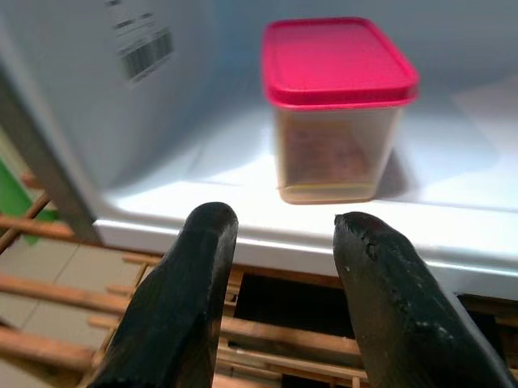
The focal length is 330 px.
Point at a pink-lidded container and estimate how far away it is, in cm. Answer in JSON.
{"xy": [341, 82], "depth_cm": 12.5}
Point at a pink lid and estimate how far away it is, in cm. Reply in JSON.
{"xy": [322, 64], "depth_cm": 13.8}
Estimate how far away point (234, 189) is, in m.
0.172
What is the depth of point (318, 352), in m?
0.156
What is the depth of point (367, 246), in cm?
7.5
